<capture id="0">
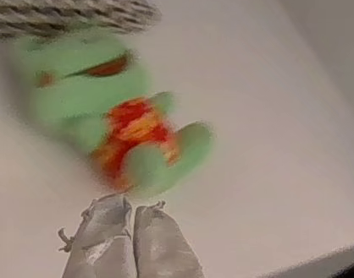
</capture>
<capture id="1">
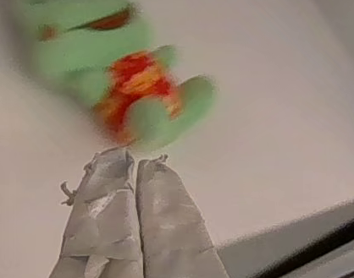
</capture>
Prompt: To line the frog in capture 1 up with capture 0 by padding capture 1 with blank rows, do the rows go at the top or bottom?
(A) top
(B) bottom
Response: (A)

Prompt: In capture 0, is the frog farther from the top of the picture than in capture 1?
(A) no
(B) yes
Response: (B)

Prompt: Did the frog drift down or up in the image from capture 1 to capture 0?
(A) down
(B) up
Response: (A)

